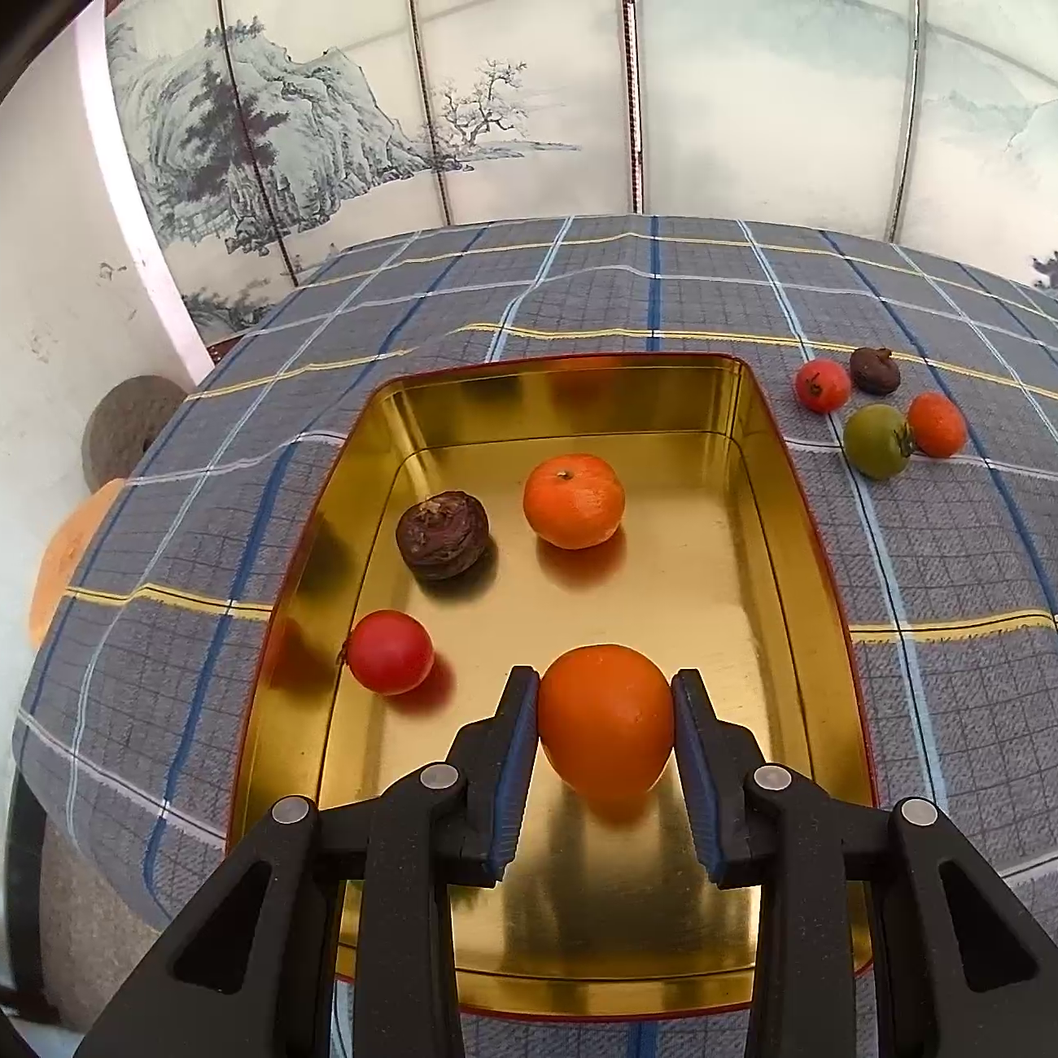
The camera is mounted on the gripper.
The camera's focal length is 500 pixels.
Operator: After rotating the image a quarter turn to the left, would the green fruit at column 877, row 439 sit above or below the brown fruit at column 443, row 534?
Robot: Above.
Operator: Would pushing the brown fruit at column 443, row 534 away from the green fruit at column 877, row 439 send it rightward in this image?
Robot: No.
